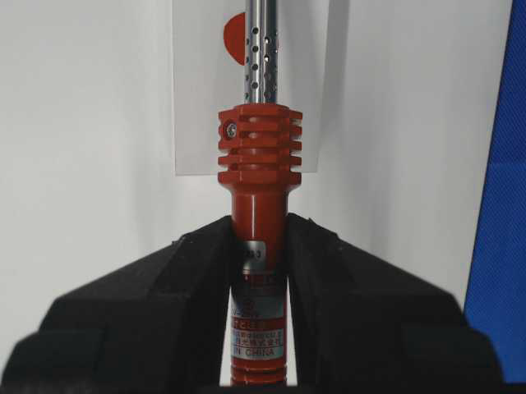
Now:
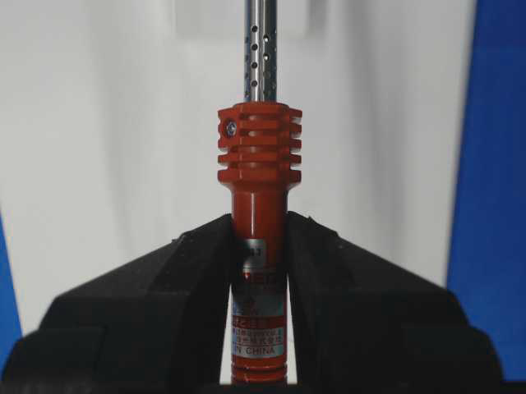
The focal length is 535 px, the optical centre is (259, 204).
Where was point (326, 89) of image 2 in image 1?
[335, 203]
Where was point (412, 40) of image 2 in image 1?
[429, 156]
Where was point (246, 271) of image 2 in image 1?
moved
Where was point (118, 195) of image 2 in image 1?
hidden
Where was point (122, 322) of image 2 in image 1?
on the gripper
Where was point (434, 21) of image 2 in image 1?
[454, 138]
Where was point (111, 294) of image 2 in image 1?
on the gripper
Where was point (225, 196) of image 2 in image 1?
hidden
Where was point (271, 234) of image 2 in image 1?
moved
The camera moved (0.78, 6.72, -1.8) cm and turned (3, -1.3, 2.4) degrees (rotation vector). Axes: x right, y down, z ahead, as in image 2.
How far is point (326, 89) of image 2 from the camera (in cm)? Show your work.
Match in image 1: (335, 203)
Lens distortion: small
Corrected for the turn = (335, 203) rotated by (-3, 1.3, -2.4) degrees = (348, 228)
Disparity in y = 228 - 89 = 139 px
Pixels from centre = 228 - 204 = 24 px
Depth = (focal length * move down - pixels from centre * move ahead) / disparity = (535 * 6.72 - 24 * (-1.8)) / 139 = (3595.2 - (-43.2)) / 139 = 3638.4 / 139 = 26.2 cm
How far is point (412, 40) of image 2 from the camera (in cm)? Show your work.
Match in image 1: (429, 156)
Lens distortion: small
Corrected for the turn = (429, 156) rotated by (-3, 1.3, -2.4) degrees = (440, 177)
Disparity in y = 177 - 40 = 137 px
Pixels from centre = 177 - 204 = -27 px
Depth = (focal length * move down - pixels from centre * move ahead) / disparity = (535 * 6.72 - (-27) * (-1.8)) / 137 = (3595.2 - 48.6) / 137 = 3546.6 / 137 = 25.9 cm
